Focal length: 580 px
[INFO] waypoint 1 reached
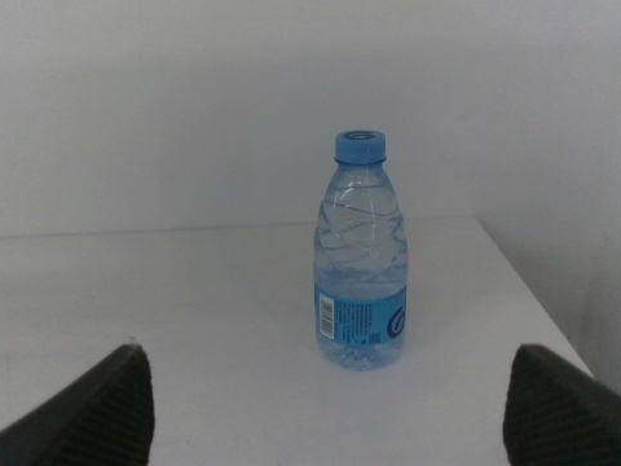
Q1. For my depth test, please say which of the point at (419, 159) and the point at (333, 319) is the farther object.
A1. The point at (419, 159).

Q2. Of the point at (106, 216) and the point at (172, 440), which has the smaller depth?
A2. The point at (172, 440).

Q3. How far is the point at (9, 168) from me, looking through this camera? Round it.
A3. About 61 cm.

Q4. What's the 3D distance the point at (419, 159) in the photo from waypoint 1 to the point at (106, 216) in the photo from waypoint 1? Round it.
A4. About 35 cm.

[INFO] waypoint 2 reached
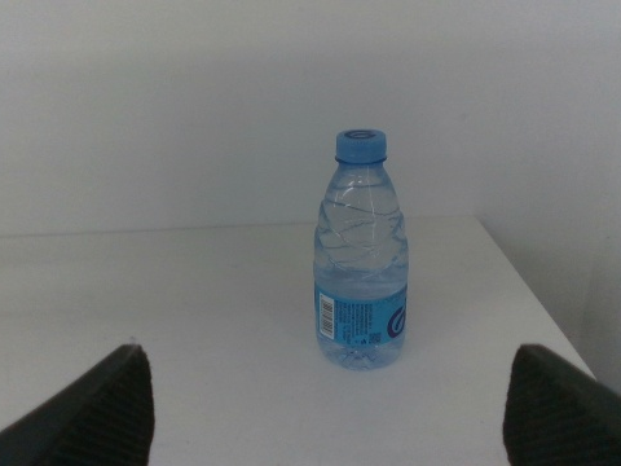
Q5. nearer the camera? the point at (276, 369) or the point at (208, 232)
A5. The point at (276, 369).

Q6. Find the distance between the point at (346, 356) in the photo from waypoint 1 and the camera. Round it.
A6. About 42 cm.

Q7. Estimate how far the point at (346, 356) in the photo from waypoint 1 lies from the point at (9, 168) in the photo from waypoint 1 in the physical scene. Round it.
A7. About 42 cm.

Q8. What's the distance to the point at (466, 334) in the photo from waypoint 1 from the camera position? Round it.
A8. About 47 cm.

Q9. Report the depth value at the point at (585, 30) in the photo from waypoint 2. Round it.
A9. About 58 cm.

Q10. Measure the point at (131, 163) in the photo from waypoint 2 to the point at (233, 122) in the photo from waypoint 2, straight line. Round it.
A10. About 12 cm.

